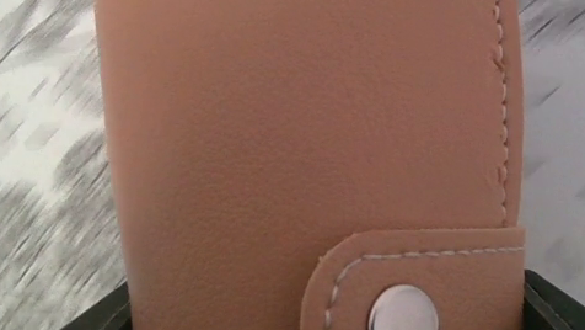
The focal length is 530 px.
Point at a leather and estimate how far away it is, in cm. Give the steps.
Pixel: (310, 53)
Endpoints: (111, 171), (520, 168)
Size in pixels = √((520 - 111)² + (171 - 168)²) = 409 px
Actual size ≈ 5.9 cm
Distance = focal length × actual size / size in pixels = 530 × 5.9 / 409 = 7.6 cm
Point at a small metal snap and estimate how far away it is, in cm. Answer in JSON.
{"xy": [404, 317], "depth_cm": 6.7}
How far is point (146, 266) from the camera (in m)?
0.073
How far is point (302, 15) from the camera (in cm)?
7.0
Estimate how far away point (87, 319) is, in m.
0.073
